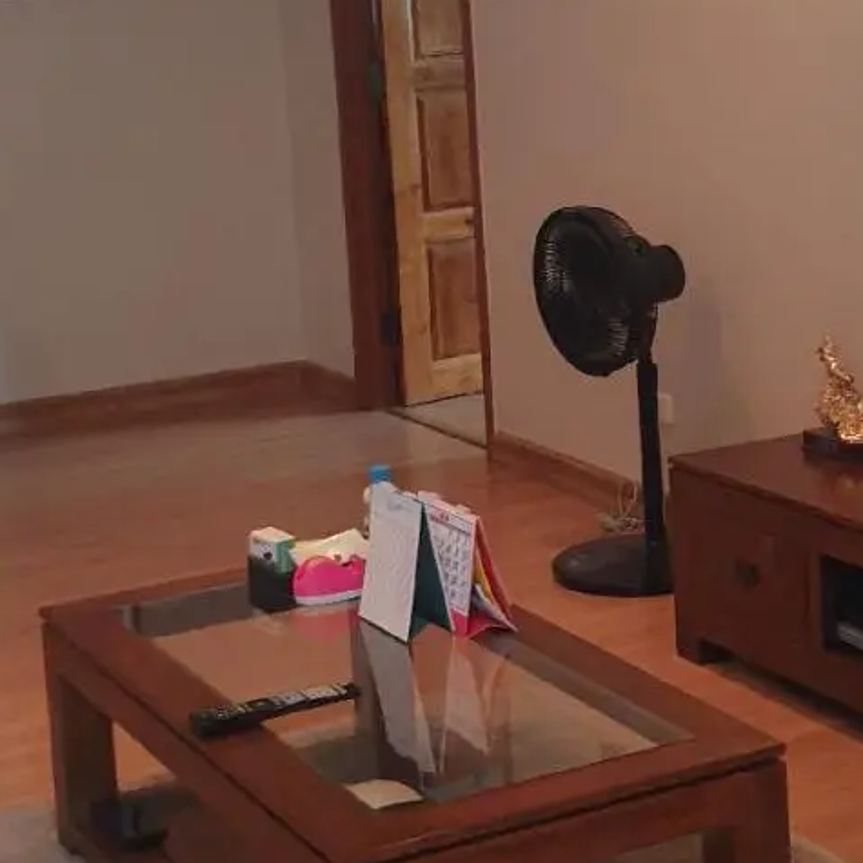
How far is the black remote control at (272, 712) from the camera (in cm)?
300.6
